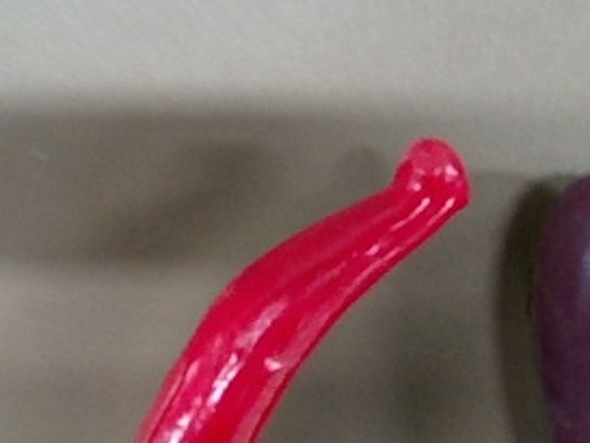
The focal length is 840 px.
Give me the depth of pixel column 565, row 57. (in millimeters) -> By my estimate, pixel column 565, row 57 is 157 mm from the camera.
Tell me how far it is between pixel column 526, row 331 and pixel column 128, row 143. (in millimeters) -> Measured point to point, pixel column 526, row 331 and pixel column 128, row 143 are 86 mm apart.
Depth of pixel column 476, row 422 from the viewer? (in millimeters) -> Measured from the camera, pixel column 476, row 422 is 173 mm away.
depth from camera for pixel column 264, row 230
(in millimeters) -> The distance from the camera to pixel column 264, row 230 is 156 mm.
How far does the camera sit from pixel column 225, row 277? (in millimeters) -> From where the picture was taken, pixel column 225, row 277 is about 157 mm away.
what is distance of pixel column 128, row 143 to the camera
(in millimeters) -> The estimated depth of pixel column 128, row 143 from the camera is 149 mm.
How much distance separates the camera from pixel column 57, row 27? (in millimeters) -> The camera is separated from pixel column 57, row 27 by 142 mm.
